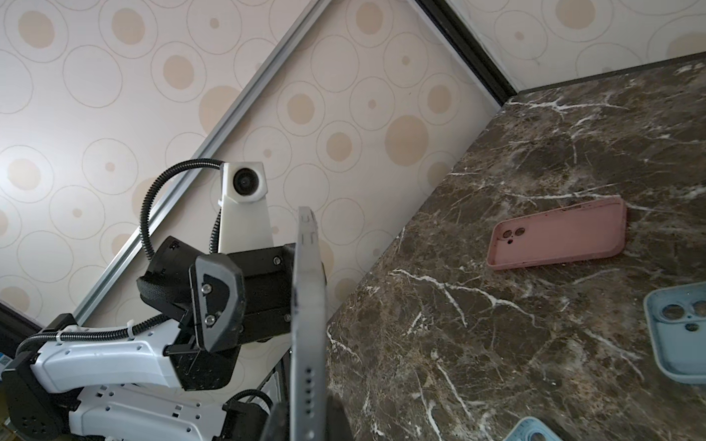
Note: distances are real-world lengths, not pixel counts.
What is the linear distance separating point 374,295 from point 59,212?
2.111 feet

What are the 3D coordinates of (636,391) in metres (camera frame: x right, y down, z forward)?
(0.225, 0.130, 0.300)

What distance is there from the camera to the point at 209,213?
675 mm

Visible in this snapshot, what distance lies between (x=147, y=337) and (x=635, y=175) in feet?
1.890

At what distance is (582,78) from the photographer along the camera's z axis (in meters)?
0.647

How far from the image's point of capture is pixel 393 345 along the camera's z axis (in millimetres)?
537

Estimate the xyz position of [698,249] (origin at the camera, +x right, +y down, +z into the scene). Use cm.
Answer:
(29.9, 2.4, 33.7)

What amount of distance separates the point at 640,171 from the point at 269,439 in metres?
0.500

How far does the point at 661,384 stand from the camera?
293mm

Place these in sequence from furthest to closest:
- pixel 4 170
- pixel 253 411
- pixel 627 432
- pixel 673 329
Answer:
pixel 4 170
pixel 253 411
pixel 673 329
pixel 627 432

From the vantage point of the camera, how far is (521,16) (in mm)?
640

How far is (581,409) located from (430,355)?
7.23 inches

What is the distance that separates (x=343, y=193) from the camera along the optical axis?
0.761 meters

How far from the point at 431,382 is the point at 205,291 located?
0.332 meters

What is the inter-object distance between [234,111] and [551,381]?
61.5cm

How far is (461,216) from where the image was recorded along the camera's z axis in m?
0.623

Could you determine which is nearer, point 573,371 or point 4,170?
point 573,371

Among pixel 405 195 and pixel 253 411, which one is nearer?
pixel 253 411

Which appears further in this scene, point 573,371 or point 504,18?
point 504,18

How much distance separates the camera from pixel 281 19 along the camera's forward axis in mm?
656

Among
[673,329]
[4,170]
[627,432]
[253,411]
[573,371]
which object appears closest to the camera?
[627,432]

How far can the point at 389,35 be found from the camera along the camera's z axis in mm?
731

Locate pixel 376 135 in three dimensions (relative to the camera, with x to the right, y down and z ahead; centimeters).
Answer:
(4.7, -17.5, 76.1)
